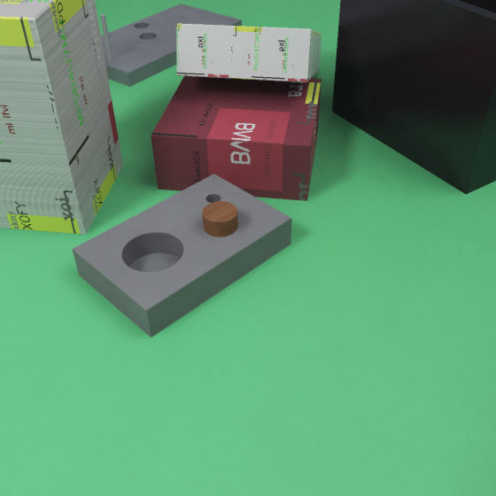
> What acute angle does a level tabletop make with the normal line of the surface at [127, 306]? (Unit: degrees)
0
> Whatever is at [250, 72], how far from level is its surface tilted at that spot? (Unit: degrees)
69
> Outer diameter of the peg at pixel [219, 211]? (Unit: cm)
2
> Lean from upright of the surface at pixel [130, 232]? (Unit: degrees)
90
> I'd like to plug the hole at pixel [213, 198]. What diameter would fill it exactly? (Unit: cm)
1
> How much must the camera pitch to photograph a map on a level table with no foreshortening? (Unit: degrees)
50
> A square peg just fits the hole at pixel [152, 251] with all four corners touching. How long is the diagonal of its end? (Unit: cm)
3
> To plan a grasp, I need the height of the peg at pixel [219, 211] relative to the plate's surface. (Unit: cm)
1
